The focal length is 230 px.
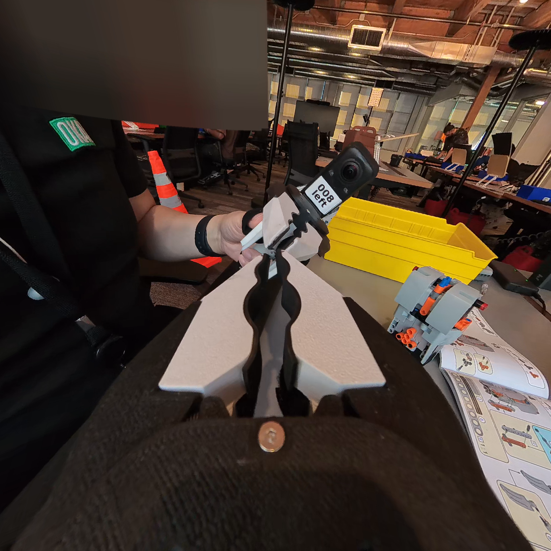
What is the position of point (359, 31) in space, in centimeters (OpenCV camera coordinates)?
(163.0, -474.5, 450.4)

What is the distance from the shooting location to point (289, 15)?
6.852 ft

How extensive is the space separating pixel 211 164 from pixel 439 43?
5.466 metres

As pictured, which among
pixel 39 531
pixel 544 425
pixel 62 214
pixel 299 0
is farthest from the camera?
pixel 299 0

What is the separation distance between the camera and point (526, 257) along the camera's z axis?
2228 millimetres

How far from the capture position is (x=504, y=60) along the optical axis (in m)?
4.538

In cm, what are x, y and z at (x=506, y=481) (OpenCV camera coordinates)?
(20.0, 17.9, 20.1)

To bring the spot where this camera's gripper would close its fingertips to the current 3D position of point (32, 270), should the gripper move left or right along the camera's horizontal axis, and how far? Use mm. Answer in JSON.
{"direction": "left", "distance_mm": 177}

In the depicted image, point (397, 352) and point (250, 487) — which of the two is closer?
point (250, 487)

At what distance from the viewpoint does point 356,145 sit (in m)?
0.236

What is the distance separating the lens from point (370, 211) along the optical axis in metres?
0.610

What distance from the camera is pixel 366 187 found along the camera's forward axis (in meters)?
1.627

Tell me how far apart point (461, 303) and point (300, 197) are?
20.0cm

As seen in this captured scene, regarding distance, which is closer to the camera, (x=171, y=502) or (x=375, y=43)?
(x=171, y=502)

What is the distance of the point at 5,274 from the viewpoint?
0.539 ft

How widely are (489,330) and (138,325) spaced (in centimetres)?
52.9

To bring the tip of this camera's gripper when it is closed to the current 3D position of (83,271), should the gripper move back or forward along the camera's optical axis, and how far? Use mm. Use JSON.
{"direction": "forward", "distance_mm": 73}

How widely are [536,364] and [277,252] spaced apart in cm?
44.7

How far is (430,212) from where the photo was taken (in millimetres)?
4094

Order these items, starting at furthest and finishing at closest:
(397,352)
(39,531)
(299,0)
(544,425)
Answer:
(299,0) → (544,425) → (397,352) → (39,531)

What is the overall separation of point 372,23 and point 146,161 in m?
5.610

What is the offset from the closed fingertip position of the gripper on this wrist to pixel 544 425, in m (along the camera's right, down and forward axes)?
(0.286, 0.171, 0.091)

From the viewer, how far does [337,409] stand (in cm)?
5.8

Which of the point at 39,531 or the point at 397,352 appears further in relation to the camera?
the point at 397,352

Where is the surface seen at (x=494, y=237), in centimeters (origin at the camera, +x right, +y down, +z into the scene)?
(293.3, -50.7, 310.3)

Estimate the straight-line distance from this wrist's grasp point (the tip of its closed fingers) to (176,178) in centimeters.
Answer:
251.4

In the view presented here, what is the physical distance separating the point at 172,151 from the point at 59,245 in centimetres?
237.4
